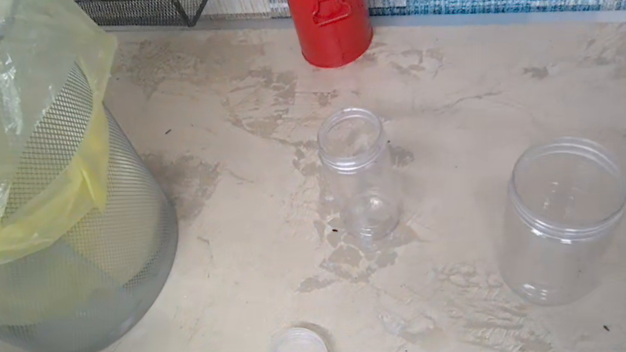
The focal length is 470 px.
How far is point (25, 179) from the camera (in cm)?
31.2
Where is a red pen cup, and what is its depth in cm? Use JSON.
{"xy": [329, 2], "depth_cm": 51.5}
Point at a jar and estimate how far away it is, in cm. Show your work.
Pixel: (361, 183)
Edge pixels: (323, 184), (392, 166)
Size in the image = √((392 − 323)² + (184 − 166)²) = 71 px
Physical size ≈ 5.7 cm
Distance from the camera = focal length × physical size ÷ size in the image = 470 × 5.7 ÷ 71 = 37.7 cm
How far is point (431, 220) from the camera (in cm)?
43.3
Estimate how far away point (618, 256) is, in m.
0.366
